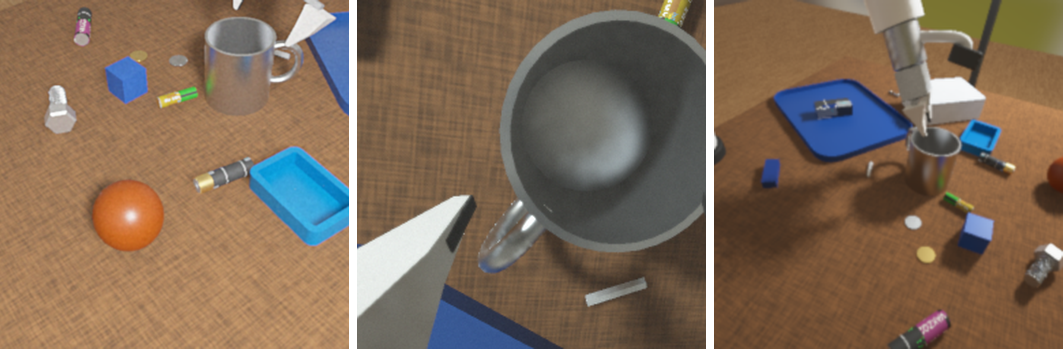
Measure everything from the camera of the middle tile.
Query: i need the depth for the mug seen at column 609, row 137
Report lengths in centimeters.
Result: The depth is 18.6cm.
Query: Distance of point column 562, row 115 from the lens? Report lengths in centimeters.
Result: Close to 18.5cm.
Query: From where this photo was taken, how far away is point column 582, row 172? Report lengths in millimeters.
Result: That's 190mm.
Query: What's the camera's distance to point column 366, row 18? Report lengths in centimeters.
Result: I'd estimate 18.5cm.
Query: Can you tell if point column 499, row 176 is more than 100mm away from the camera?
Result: Yep
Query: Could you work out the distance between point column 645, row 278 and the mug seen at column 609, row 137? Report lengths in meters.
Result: I'd say 0.096m.
